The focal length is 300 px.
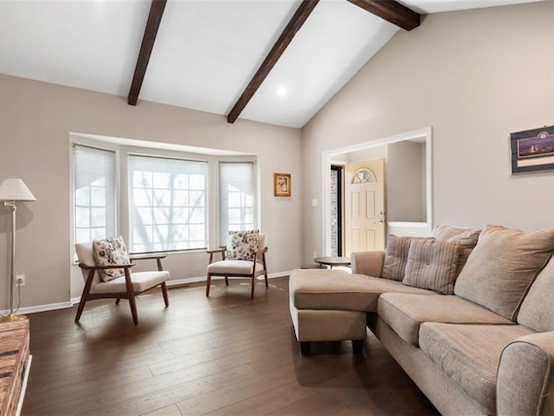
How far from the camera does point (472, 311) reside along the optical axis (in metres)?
1.76

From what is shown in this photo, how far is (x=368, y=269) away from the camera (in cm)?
282

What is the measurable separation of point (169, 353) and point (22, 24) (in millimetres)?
3166

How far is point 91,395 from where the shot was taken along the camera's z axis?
1742 mm

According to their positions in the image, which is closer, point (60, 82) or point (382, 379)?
point (382, 379)

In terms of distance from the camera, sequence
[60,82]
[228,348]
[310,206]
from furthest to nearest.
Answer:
[310,206], [60,82], [228,348]

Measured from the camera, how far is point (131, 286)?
289 cm

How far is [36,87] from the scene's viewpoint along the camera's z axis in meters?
3.26

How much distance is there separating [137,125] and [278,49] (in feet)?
6.56

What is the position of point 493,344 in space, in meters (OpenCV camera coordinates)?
(0.93, 0.59, 1.32)

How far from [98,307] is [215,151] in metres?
2.57

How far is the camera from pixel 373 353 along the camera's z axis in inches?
88.9

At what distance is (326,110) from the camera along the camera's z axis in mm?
4787

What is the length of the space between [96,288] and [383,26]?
4277 mm

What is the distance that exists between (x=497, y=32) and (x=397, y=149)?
251cm

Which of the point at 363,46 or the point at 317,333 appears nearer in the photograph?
the point at 317,333

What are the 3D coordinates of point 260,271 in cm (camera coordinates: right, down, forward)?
(-22, 82, 395)

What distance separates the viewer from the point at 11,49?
2.90 m

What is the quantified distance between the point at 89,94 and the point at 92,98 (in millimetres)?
54

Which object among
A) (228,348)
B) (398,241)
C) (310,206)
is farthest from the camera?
(310,206)

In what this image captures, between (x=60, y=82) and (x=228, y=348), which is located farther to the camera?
(x=60, y=82)

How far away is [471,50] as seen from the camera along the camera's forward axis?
3059 mm

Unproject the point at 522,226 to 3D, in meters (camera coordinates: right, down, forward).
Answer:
(2.20, 0.17, 2.76)
